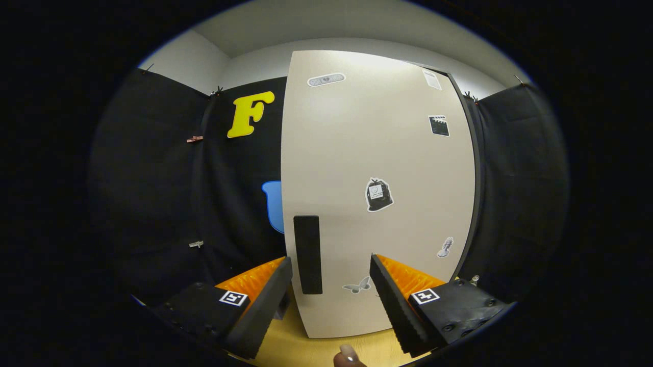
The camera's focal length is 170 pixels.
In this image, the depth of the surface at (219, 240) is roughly 86.3 centimeters.
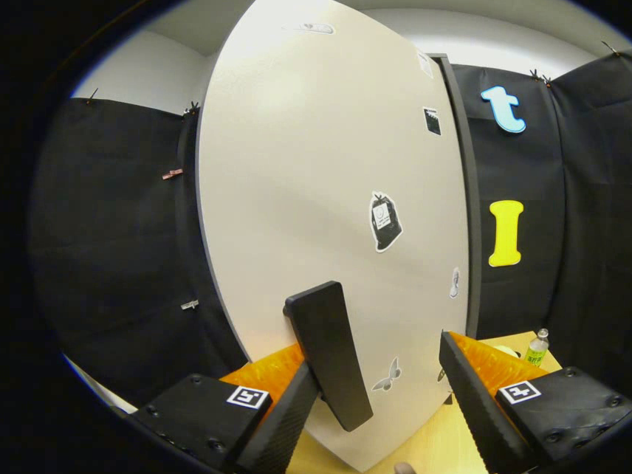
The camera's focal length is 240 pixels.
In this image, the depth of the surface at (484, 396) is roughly 5.6 centimeters.
